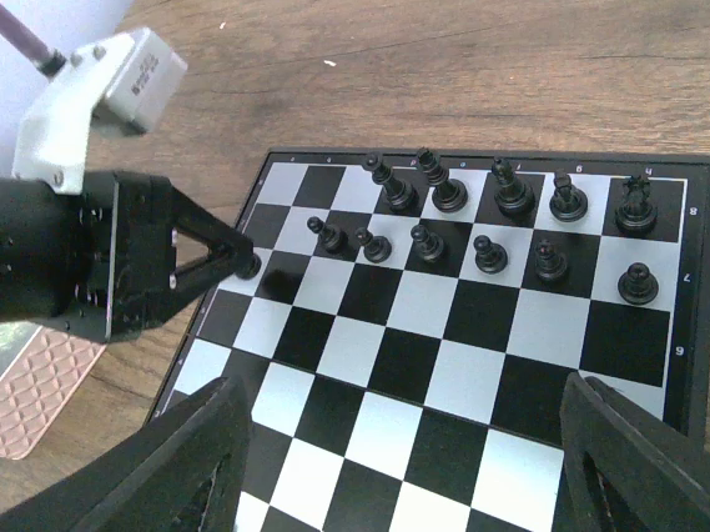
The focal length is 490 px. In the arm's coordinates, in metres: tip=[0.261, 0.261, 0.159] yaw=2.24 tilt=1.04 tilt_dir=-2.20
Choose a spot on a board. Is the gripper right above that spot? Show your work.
Board: at (403, 376)
Spot straight below the gripper: (534, 468)
Offset right in the image ~ -0.057 m
Offset up in the image ~ 0.042 m
Image right, in the arm's axes = (cos(yaw), sin(yaw)) = (cos(2.24), sin(2.24)) = (-0.620, 0.784)
Image up, in the arm's axes = (-sin(yaw), cos(yaw)) = (-0.784, -0.620)
Move = offset right * image right + offset up * image up = -0.057 * (-0.620, 0.784) + 0.042 * (-0.784, -0.620) = (0.002, -0.071) m
Goal = tip + move = (0.261, 0.261) + (0.002, -0.071) = (0.263, 0.190) m
Length of the move = sqrt(0.002**2 + (-0.071)**2) = 0.071 m
Lined up (within 0.02 m)? 0.071 >= 0.02, so no
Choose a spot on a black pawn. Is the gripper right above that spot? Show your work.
Black pawn: at (451, 195)
Spot straight below the gripper: (534, 468)
Offset right in the image ~ -0.024 m
Offset up in the image ~ 0.131 m
Image right, in the arm's axes = (cos(yaw), sin(yaw)) = (cos(2.24), sin(2.24)) = (-0.620, 0.784)
Image up, in the arm's axes = (-sin(yaw), cos(yaw)) = (-0.784, -0.620)
Move = offset right * image right + offset up * image up = -0.024 * (-0.620, 0.784) + 0.131 * (-0.784, -0.620) = (-0.088, -0.100) m
Goal = tip + move = (0.261, 0.261) + (-0.088, -0.100) = (0.173, 0.161) m
Length of the move = sqrt((-0.088)**2 + (-0.100)**2) = 0.133 m
Lined up (within 0.02 m)? 0.133 >= 0.02, so no
